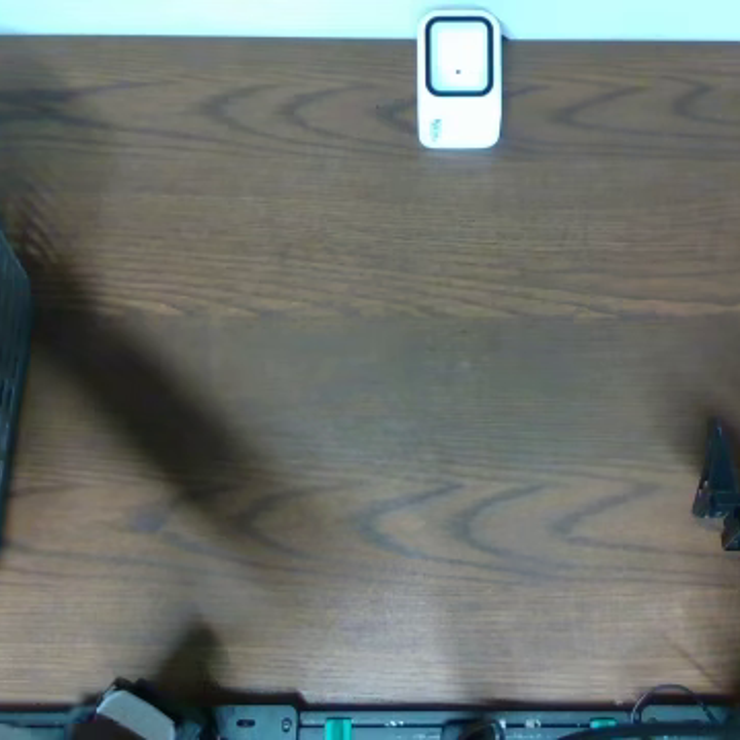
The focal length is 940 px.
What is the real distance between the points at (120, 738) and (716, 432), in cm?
49.3
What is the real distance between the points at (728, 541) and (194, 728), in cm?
44.3
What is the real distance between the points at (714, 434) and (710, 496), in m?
0.064
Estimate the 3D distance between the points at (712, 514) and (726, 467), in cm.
4.1
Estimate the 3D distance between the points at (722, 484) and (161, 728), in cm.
44.6
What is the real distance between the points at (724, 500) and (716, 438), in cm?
6.1
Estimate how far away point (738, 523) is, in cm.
70.4
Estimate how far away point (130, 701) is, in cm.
67.9
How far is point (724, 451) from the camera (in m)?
0.731
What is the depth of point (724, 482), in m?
0.708
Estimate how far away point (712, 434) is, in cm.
76.0
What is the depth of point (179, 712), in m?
0.715
